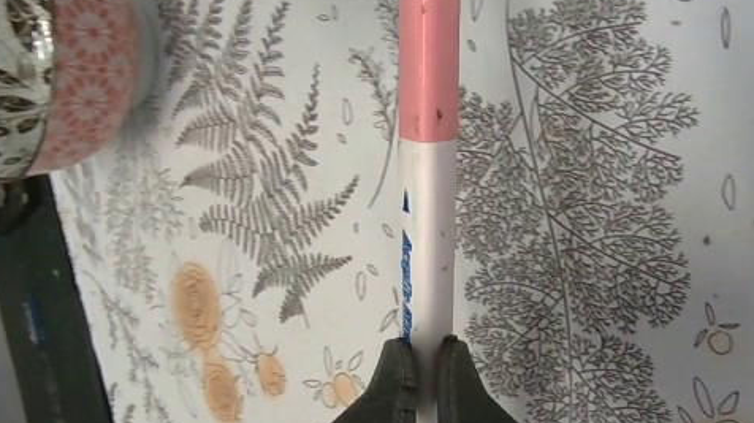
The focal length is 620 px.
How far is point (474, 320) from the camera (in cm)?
19.1
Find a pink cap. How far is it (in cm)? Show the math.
Pixel: (428, 5)
Edges: (399, 61), (458, 61)
Size in pixels = 458 − 399 = 59 px
Real size ≈ 1.2 cm
Distance = focal length × real size / size in pixels = 620 × 1.2 / 59 = 12.6 cm
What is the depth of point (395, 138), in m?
0.20
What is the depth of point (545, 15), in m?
0.17
